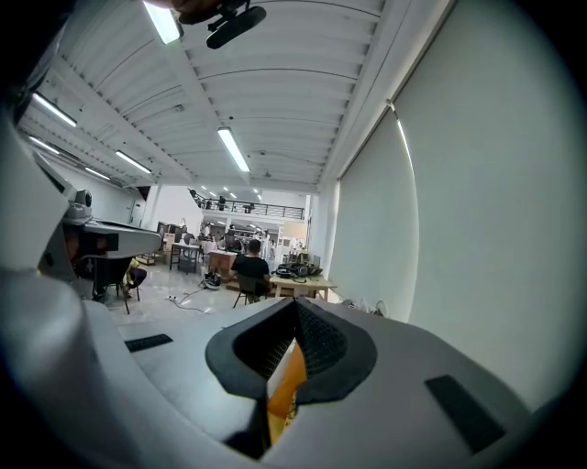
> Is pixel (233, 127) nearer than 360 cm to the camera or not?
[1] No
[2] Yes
2
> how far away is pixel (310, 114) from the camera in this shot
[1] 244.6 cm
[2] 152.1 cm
2
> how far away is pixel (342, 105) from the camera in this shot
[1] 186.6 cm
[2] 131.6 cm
2
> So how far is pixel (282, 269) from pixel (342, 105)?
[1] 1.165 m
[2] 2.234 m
2
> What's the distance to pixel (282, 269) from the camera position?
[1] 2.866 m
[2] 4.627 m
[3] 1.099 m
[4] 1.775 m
4
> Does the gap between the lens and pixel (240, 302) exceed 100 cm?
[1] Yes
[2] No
1
